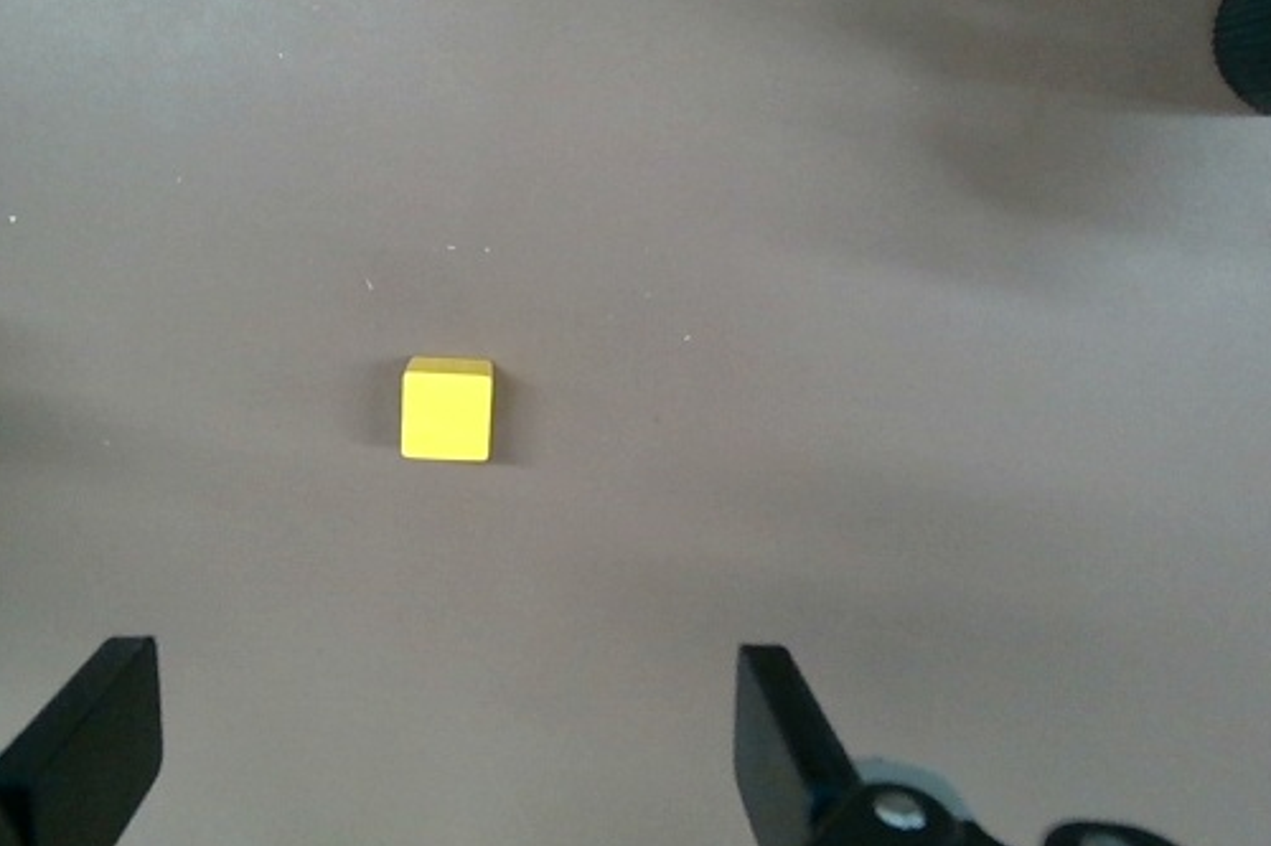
Does a 4 inches opening suffice to grasp the yellow block near x=446, y=389 across its width?
yes
I'd like the distance from the camera to the yellow block near x=446, y=389. Measure in inches. Answer in a sentence.
It's roughly 21.8 inches from the lens.
